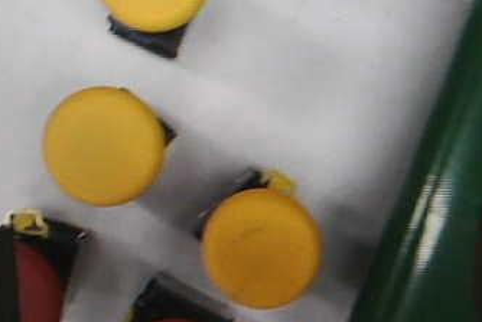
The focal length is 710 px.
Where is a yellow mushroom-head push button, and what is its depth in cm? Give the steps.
Position in the image: (107, 139)
Endpoints: (61, 103), (147, 189)
Size in pixels = √((147 − 61)² + (189 − 103)²) = 122 px
Physical size ≈ 3.8 cm
Distance from the camera = focal length × physical size ÷ size in pixels = 710 × 3.8 ÷ 122 = 22.1 cm
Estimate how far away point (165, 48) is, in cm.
28.7
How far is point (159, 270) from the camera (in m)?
0.30
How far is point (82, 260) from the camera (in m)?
0.30
